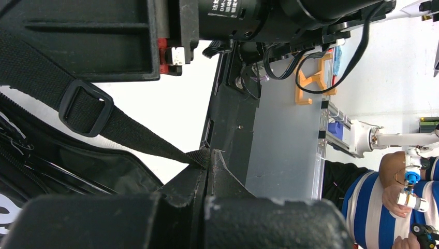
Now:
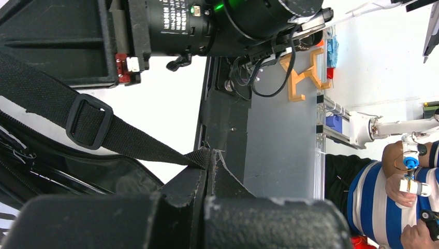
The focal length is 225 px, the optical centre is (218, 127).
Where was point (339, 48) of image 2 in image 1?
[342, 57]
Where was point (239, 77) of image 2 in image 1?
[250, 75]
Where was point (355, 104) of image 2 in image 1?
[354, 113]
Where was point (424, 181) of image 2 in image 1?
[421, 195]
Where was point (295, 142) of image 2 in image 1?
[297, 145]
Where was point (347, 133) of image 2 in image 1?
[347, 140]
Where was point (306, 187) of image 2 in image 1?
[305, 191]
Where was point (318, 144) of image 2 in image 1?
[319, 149]
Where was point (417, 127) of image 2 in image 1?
[418, 140]
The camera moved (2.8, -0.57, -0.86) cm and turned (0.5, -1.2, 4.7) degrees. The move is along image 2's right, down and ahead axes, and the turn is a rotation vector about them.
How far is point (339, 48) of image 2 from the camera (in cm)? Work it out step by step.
Match in image 1: (342, 57)
Lens distortion: small
Corrected for the turn = (342, 57) rotated by (-0.5, 1.2, -4.7) degrees = (342, 48)
Disparity in x = 342 − 339 = 3 px, too small to triangulate
Depth by eye ≈ 240.5 cm
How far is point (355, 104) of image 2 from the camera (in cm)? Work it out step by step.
Match in image 1: (354, 113)
Lens distortion: small
Corrected for the turn = (354, 113) rotated by (-0.5, 1.2, -4.7) degrees = (359, 103)
Disparity in x = 359 − 355 = 4 px, too small to triangulate
Depth by eye ≈ 218.6 cm
